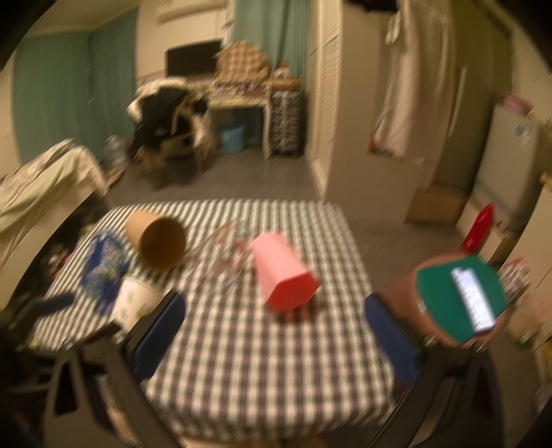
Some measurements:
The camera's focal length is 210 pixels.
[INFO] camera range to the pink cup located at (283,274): 0.22 m
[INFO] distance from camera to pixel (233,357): 0.20 m
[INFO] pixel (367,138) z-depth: 0.96 m
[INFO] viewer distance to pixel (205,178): 1.76 m
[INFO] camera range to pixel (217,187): 1.60 m
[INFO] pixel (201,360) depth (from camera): 0.19 m
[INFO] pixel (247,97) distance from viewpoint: 1.78 m
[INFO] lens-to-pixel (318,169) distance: 1.66 m
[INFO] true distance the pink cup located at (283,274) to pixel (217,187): 1.51 m
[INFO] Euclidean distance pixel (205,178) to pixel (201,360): 1.76 m
